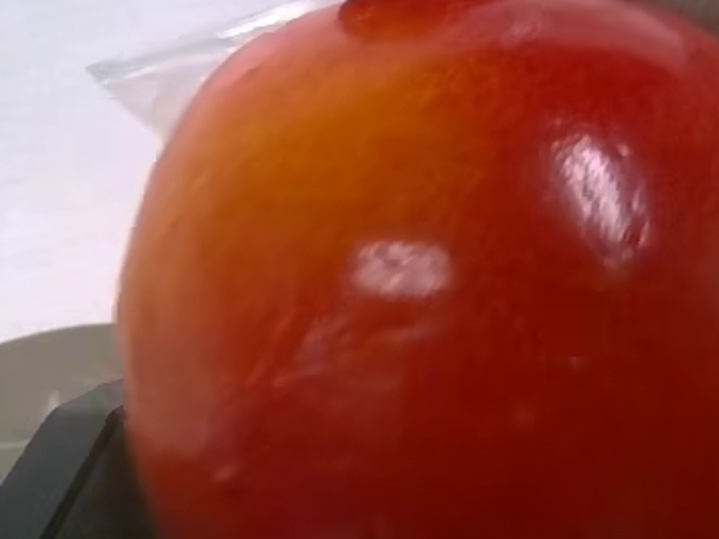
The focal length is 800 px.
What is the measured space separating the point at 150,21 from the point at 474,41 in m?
0.519

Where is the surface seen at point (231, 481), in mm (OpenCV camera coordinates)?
(-10, 17, 64)

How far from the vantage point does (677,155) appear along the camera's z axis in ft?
0.203

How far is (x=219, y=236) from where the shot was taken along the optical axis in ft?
0.213

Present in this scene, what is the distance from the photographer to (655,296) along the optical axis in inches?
2.33

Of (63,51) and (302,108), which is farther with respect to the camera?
(63,51)

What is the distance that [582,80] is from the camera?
0.063m

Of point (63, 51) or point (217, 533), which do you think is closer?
point (217, 533)

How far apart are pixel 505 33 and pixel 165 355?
0.127 feet

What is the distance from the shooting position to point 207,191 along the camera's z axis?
67mm

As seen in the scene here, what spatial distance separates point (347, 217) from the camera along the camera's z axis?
0.199 feet

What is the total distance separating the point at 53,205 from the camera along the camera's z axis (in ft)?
1.804

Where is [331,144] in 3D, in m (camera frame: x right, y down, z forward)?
(-0.002, -0.010, 0.063)

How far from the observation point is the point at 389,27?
7.1cm

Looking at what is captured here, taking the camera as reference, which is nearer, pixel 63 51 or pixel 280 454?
pixel 280 454

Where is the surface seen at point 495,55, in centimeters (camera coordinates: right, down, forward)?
(1.1, -1.7, 6.5)

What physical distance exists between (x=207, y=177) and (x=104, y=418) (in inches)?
1.03

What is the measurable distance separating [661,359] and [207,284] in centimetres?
3.6

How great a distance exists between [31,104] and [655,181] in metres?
0.532

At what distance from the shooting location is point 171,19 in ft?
1.797
